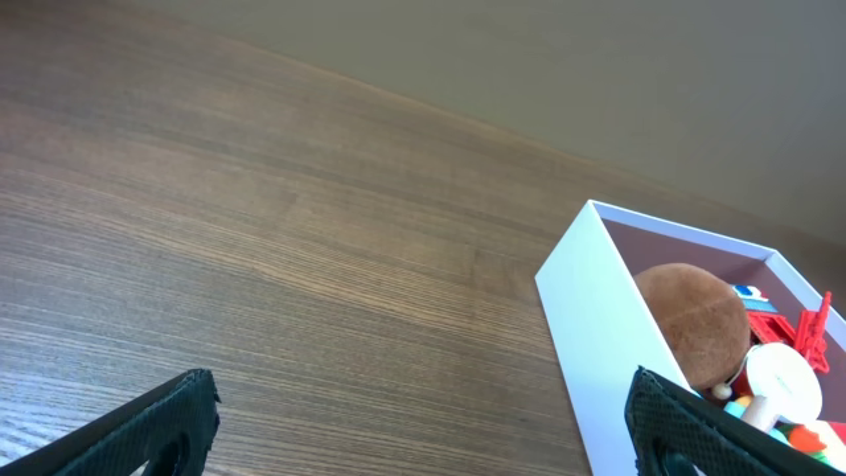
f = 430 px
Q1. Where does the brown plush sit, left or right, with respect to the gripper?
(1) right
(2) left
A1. 1

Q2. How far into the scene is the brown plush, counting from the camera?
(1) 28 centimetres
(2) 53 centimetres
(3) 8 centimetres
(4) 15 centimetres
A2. 1

